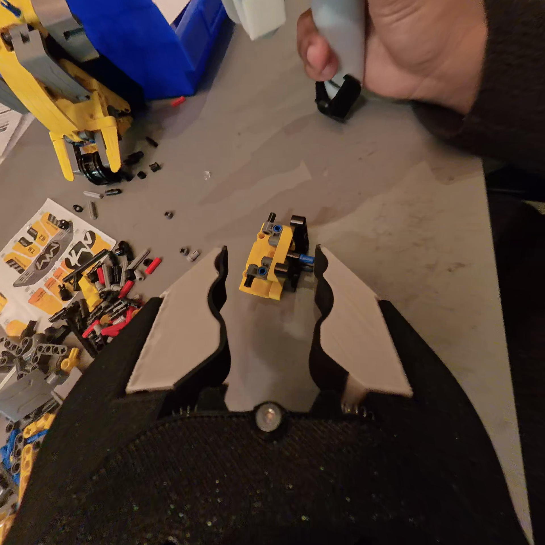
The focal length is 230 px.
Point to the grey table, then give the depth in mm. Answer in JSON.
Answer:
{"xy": [383, 265], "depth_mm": 156}

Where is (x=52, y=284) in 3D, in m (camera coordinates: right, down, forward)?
(-0.205, 0.011, 0.213)

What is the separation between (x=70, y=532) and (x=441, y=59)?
0.788 feet

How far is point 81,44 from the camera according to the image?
0.17m

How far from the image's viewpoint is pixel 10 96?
186mm

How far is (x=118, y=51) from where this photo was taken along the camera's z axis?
0.763 feet

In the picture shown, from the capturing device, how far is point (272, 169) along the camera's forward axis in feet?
0.68

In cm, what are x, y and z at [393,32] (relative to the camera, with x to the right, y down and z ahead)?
(7.0, -13.9, 13.2)

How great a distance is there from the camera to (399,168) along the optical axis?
179mm

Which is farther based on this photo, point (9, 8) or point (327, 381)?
point (9, 8)

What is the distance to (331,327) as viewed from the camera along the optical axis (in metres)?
0.08

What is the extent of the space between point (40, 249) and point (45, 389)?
145 mm

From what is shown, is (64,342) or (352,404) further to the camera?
(64,342)

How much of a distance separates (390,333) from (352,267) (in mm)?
87

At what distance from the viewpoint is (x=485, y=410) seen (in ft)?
0.39

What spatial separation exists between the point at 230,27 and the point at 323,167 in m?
0.28

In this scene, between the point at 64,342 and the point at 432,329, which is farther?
the point at 64,342

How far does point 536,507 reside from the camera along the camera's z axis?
4.16 inches
